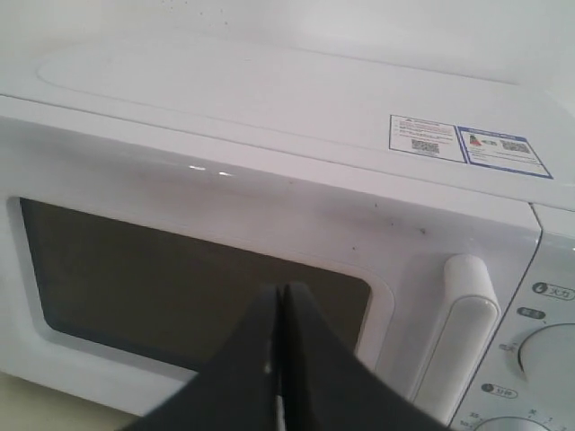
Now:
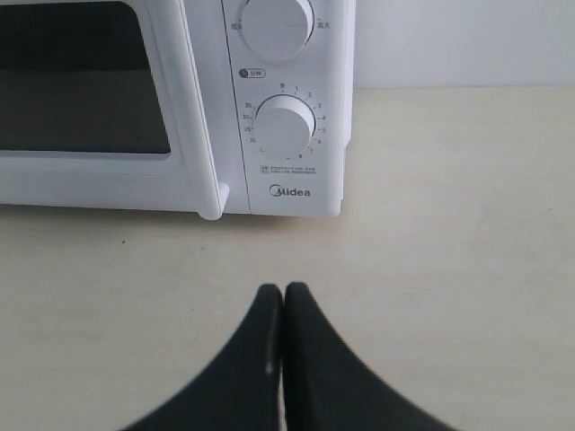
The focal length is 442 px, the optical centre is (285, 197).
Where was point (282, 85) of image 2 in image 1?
[532, 412]
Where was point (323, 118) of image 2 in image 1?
out of view
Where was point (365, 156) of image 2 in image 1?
hidden
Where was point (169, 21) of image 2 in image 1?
[452, 359]
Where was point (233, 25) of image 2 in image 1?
[502, 345]
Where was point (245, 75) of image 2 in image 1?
[489, 390]
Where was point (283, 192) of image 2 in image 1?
out of view
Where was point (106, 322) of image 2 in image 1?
out of view
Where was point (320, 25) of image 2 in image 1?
out of view
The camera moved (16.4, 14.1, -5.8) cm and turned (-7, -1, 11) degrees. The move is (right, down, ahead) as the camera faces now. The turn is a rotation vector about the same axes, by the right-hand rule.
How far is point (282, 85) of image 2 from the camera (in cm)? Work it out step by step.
Same point in image 1: (532, 412)
Lens distortion: small
With the camera's turn undone = (532, 412) rotated by (7, 1, -11) degrees = (562, 302)
Parallax in x = 562 - 282 = 280 px
Pixels from centre = 562 - 285 = 277 px
Depth = (focal length * move right - pixels from centre * move ahead) / parallax = (442 * 16.4 - 277 * (-5.8)) / 280 = (7248.8 - (-1606.6)) / 280 = 8855.4 / 280 = 31.6 cm
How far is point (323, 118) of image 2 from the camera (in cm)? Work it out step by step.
Same point in image 1: out of view, so can't triangulate
Estimated depth ~ 33.0 cm
